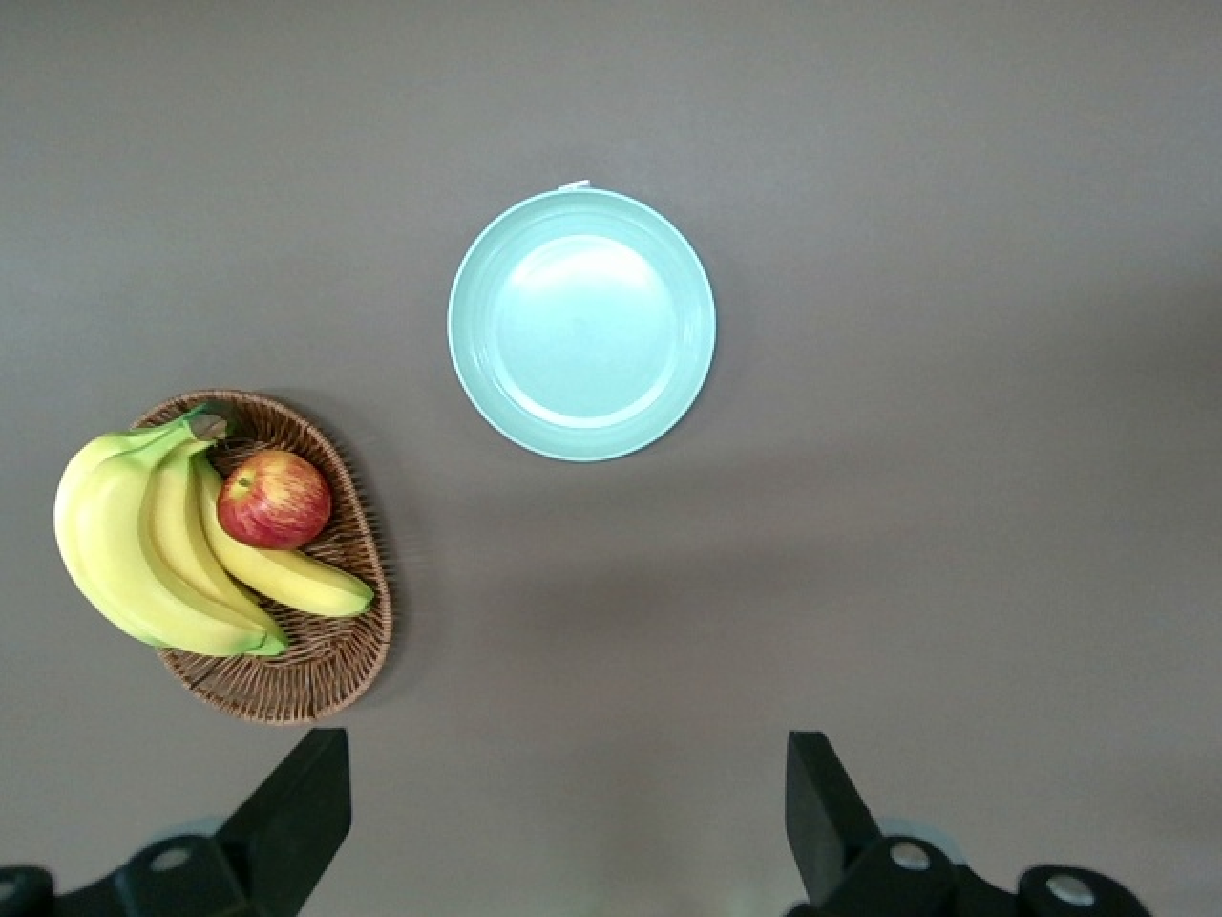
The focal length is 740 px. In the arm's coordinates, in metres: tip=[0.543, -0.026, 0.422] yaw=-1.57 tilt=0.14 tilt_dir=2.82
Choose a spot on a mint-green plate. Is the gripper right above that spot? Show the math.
Mint-green plate: at (583, 323)
Spot straight below the gripper: (627, 427)
Error right in the image ~ -0.032 m
Error up in the image ~ 0.079 m
Image right, in the arm's axes = (cos(yaw), sin(yaw)) = (cos(-1.57), sin(-1.57)) = (0.001, -1.000)
Image up, in the arm's axes = (-sin(yaw), cos(yaw)) = (1.000, 0.001)
Move = error right * image right + error up * image up = -0.032 * (0.001, -1.000) + 0.079 * (1.000, 0.001) = (0.079, 0.032) m
Target = tip + move = (0.543, -0.026) + (0.079, 0.032) = (0.622, 0.006) m
Length of the move = sqrt(0.079**2 + 0.032**2) = 0.085 m
Lined up (within 0.02 m)? 0.085 >= 0.02, so no
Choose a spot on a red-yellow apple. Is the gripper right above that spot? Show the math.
Red-yellow apple: at (273, 505)
Spot straight below the gripper: (627, 427)
Error right in the image ~ -0.254 m
Error up in the image ~ -0.044 m
Image right, in the arm's axes = (cos(yaw), sin(yaw)) = (cos(-1.57), sin(-1.57)) = (0.001, -1.000)
Image up, in the arm's axes = (-sin(yaw), cos(yaw)) = (1.000, 0.001)
Move = error right * image right + error up * image up = -0.254 * (0.001, -1.000) + (-0.044) * (1.000, 0.001) = (-0.044, 0.254) m
Target = tip + move = (0.543, -0.026) + (-0.044, 0.254) = (0.499, 0.228) m
Length of the move = sqrt((-0.044)**2 + 0.254**2) = 0.258 m
Lined up (within 0.02 m)? 0.258 >= 0.02, so no
